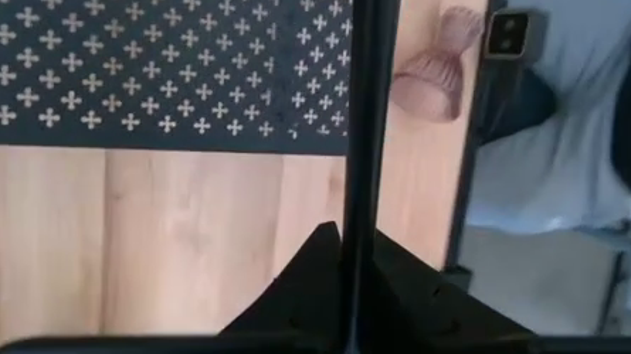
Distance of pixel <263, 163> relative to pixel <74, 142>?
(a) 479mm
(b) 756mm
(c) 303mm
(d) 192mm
(d) 192mm
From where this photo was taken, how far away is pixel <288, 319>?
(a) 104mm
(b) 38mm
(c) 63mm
(c) 63mm
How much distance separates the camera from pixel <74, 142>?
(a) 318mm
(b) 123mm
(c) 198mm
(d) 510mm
(c) 198mm
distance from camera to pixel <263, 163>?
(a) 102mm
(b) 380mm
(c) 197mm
(b) 380mm
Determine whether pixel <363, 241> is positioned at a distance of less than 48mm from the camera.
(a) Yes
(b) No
(b) No
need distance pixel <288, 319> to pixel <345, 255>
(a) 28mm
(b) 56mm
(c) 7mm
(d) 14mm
(a) 28mm
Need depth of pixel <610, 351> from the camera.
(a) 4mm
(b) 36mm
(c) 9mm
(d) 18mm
(b) 36mm
